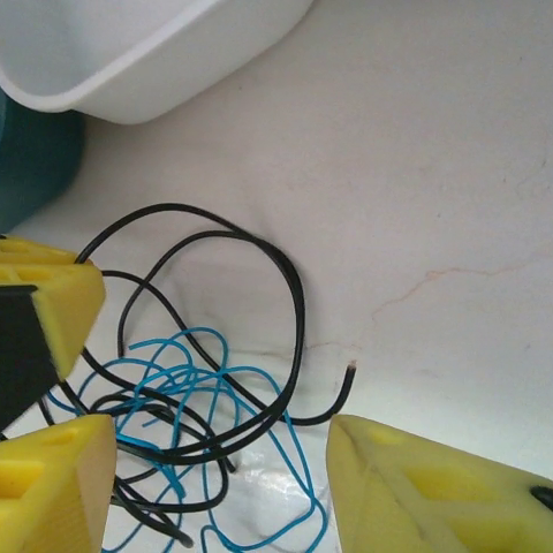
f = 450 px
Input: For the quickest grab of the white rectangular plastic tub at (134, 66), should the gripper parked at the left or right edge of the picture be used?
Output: left
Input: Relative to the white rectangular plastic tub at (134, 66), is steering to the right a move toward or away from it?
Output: away from
